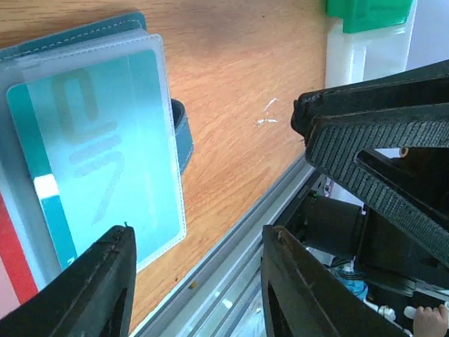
Prompt: Drag the teal card at x=104, y=150 horizontally toward the nearest side edge of the frame. Which of its sides is at the back, left or right?
Options: right | left
Response: right

Prompt: Laying a cloth over one half of the frame, left or right, which half leaves the part of the holder at x=45, y=54 covered?
Options: left | right
Response: left

